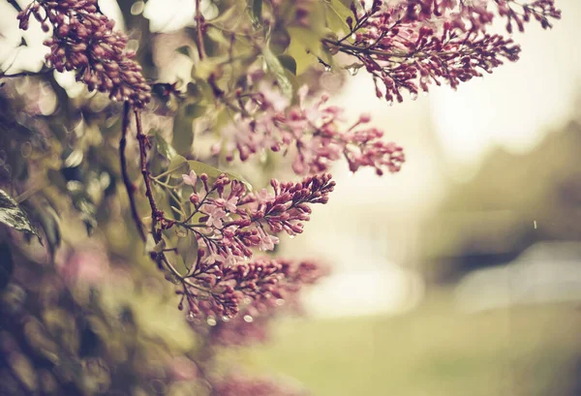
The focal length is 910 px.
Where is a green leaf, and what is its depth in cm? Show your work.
Location: (216, 172)
Edges: (188, 163), (251, 184)
Size in the image = sqrt((251 - 188)^2 + (184 - 163)^2) = 66 px
True size: about 4.1 cm
Distance from the camera = focal length * true size / size in the image = 910 * 4.1 / 66 = 56.5 cm
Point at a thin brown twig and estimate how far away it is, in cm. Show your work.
Location: (126, 173)
Edges: (125, 102), (143, 241)
Size in the image = sqrt((143 - 125)^2 + (241 - 102)^2) = 140 px
True size: about 9.7 cm
Distance from the camera = focal length * true size / size in the image = 910 * 9.7 / 140 = 63.0 cm
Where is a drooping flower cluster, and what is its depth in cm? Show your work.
Location: (306, 134)
Edges: (227, 126), (403, 153)
Size in the image = sqrt((403 - 227)^2 + (153 - 126)^2) = 178 px
True size: about 12.0 cm
Distance from the camera = focal length * true size / size in the image = 910 * 12.0 / 178 = 61.3 cm
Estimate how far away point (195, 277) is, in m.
0.57
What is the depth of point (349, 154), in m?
0.63
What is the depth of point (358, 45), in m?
0.59
